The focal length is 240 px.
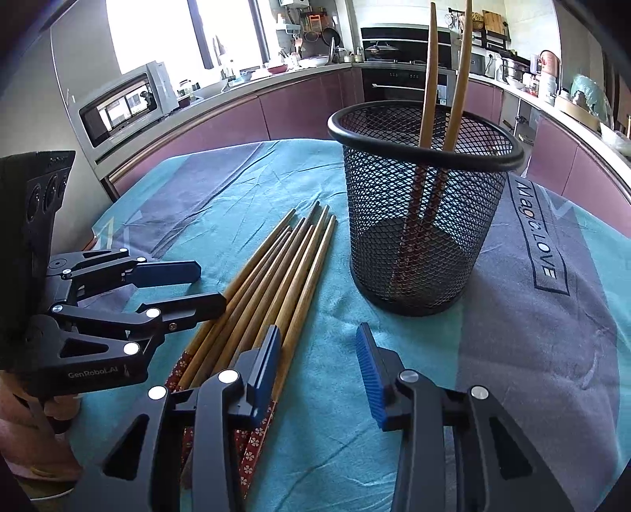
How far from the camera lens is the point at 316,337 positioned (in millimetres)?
130

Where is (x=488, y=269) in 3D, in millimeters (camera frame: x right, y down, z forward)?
(120, -2, 138)

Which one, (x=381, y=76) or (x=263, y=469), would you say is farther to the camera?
(x=381, y=76)

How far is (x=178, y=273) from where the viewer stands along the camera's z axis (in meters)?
0.16

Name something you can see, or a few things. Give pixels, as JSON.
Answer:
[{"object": "microwave", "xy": [126, 106]}]

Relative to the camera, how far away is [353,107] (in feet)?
0.34

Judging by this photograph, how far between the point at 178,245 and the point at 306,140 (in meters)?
0.21

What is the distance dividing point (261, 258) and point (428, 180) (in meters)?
0.13

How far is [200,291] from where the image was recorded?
0.17 m

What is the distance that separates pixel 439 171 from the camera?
0.214 feet

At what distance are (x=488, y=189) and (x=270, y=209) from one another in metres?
0.18

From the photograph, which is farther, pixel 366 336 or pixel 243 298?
pixel 243 298

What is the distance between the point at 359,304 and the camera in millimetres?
140

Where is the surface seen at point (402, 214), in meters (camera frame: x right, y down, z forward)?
(0.032, -0.022, 0.087)

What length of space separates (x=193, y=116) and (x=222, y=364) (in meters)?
0.81

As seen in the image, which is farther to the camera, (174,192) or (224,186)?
(174,192)

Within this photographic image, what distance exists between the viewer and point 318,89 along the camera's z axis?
4.126ft

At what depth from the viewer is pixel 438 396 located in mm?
64
